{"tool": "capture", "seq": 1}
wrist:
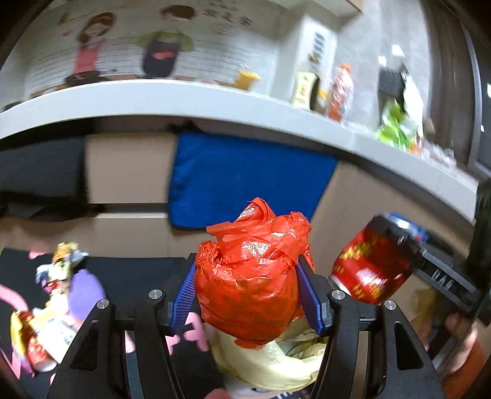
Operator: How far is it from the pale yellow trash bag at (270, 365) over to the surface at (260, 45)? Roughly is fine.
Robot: Approx. 1.09 m
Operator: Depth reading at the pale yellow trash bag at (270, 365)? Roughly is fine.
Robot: Approx. 0.20 m
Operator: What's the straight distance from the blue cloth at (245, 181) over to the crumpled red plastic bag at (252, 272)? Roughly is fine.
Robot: Approx. 0.27 m
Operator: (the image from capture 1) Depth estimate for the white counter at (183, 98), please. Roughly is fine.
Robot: Approx. 0.22 m
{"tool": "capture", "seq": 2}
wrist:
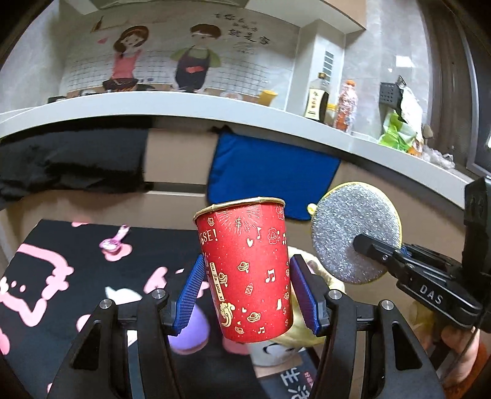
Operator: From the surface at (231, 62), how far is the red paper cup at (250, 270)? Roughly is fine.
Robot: Approx. 1.01 m
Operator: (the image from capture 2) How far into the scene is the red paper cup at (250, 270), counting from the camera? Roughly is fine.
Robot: Approx. 0.09 m
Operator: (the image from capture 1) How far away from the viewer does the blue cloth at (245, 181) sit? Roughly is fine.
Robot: Approx. 0.35 m
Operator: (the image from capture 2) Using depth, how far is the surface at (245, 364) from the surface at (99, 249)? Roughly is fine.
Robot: Approx. 0.38 m
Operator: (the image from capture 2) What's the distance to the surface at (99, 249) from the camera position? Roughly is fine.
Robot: Approx. 0.32 m
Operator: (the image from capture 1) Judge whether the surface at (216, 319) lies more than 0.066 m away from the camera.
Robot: Yes
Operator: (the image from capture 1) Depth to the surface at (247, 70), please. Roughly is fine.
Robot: Approx. 0.71 m
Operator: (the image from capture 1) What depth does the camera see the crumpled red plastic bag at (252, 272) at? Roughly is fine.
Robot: Approx. 0.09 m
